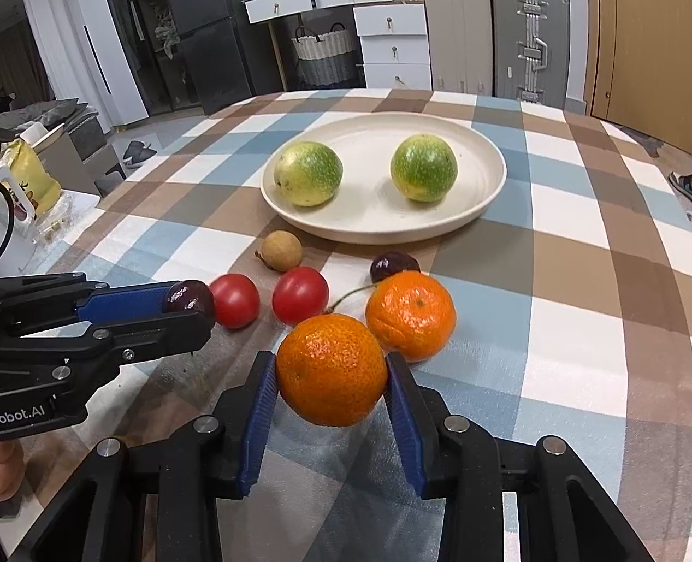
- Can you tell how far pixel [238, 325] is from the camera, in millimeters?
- 215 mm
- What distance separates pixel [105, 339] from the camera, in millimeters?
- 82 mm
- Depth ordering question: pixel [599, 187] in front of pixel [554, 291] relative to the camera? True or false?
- false
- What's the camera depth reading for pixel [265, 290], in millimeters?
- 245 mm
